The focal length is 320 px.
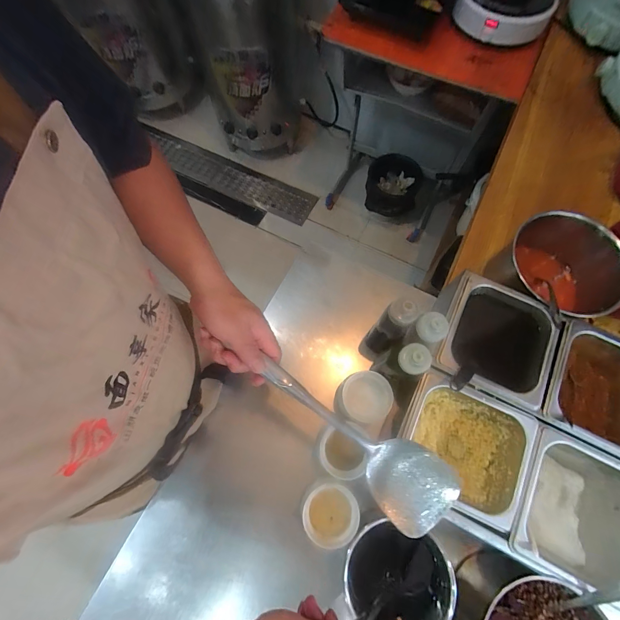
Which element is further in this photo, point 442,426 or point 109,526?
point 109,526

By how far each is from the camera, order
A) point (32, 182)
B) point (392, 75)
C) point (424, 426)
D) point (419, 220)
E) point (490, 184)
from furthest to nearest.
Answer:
point (419, 220) > point (392, 75) > point (490, 184) > point (424, 426) > point (32, 182)

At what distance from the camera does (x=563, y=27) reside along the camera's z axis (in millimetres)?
909

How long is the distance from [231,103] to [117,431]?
1579mm

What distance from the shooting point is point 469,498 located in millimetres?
453

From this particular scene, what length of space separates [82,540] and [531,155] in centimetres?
172.3

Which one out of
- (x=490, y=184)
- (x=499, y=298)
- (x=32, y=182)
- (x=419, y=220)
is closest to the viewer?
(x=32, y=182)

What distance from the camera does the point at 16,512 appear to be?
0.20m

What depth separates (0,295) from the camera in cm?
17.0

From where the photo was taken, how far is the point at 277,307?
62.7 centimetres

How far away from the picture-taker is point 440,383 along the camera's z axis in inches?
18.54

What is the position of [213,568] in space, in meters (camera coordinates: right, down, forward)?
(-0.152, 0.406, 0.496)

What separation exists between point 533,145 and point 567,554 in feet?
2.73

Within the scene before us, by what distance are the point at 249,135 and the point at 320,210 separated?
19.83 inches

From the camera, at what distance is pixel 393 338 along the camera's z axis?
1.661ft

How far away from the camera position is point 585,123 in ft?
2.70

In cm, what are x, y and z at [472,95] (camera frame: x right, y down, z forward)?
(46.3, -61.3, 90.1)

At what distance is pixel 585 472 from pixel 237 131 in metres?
1.76

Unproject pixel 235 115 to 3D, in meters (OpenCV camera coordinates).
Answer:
(-0.345, -0.908, 1.472)

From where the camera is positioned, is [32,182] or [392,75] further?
[392,75]

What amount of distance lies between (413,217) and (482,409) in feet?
4.11

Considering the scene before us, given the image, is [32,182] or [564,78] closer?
[32,182]

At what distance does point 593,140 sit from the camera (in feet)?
2.62
